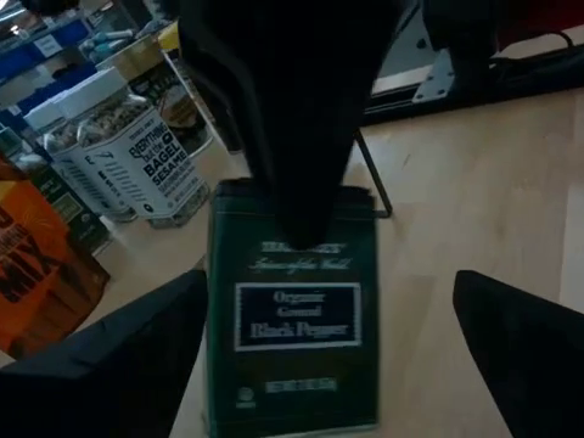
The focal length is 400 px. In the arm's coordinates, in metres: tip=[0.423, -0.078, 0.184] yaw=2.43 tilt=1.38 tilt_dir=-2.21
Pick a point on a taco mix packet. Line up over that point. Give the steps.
Taco mix packet: at (0, 273)
Where the gripper would land: (376, 382)
Offset right in the picture ≈ -0.181 m
Offset up in the picture ≈ 0.083 m
Picture right, in the arm's axes = (cos(yaw), sin(yaw)) = (cos(2.43), sin(2.43)) = (-0.757, 0.653)
Picture up, in the arm's axes = (-sin(yaw), cos(yaw)) = (-0.653, -0.757)
Move = offset right × picture right + offset up × picture up = -0.181 × (-0.757, 0.653) + 0.083 × (-0.653, -0.757) = (0.083, -0.181) m
Target = tip + move = (0.423, -0.078) + (0.083, -0.181) = (0.506, -0.259) m
Distance to move = √(0.083² + (-0.181)²) = 0.199 m
Lined up before moving (within 0.02 m)? 0.199 ≥ 0.02, so no
